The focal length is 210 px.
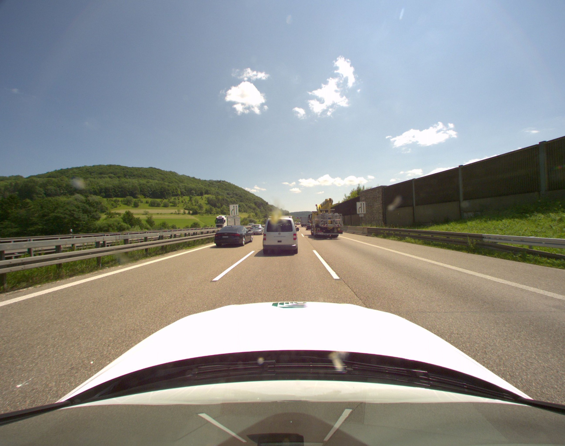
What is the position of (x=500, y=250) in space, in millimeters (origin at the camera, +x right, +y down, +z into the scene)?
(8801, 1169, 8679)

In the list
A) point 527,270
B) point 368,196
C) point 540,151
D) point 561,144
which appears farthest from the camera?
point 368,196

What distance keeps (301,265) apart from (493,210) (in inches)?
605

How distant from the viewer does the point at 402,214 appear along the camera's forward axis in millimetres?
23985

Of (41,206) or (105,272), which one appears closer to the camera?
(105,272)

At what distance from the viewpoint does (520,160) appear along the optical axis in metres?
13.2

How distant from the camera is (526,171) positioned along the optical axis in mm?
12954

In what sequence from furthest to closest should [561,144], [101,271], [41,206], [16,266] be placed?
[41,206]
[561,144]
[101,271]
[16,266]

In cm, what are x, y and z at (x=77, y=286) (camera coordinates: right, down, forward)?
(-524, 160, 531)

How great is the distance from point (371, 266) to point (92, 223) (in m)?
98.1

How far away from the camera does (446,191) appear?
18.6 metres

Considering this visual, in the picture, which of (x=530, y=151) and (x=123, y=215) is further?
(x=123, y=215)

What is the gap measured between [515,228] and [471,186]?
20.9 feet

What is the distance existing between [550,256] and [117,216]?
332 ft

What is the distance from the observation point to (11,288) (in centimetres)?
547

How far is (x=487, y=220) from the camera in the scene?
45.0ft

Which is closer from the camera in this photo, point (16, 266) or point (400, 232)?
point (16, 266)

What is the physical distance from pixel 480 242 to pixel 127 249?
613 inches

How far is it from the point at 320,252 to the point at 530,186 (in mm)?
13741

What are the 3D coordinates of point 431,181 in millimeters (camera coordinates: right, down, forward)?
(13744, -3734, 20072)

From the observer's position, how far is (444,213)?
18850 mm

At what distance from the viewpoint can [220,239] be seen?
13371 millimetres

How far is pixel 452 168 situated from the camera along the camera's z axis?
17853 millimetres
